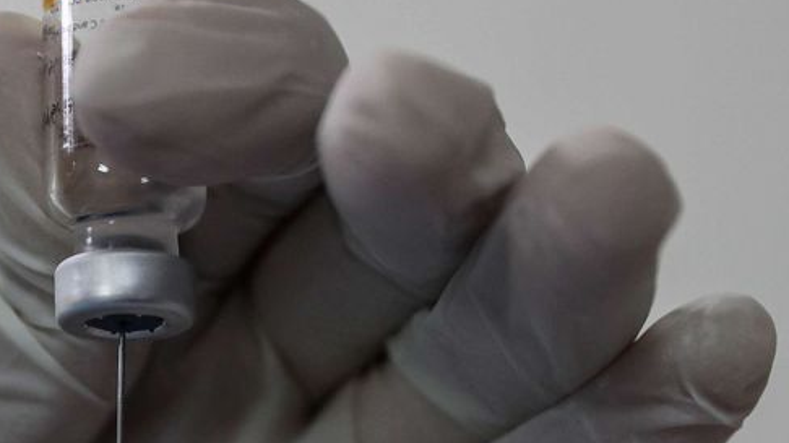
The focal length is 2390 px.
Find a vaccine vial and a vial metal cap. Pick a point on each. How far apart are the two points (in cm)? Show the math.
Vaccine vial: at (99, 190), depth ≈ 23.3 cm
Vial metal cap: at (125, 294), depth ≈ 22.3 cm
Offset across the image ≈ 1.2 cm
Depth offset = 23.3 - 22.3 = 1.0 cm
Total distance = √(offset across the image² + depth offset²) = √(1.2² + 1.0²) = 1.6 cm
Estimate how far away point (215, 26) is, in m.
0.217
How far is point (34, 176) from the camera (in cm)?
24.0
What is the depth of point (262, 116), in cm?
22.0
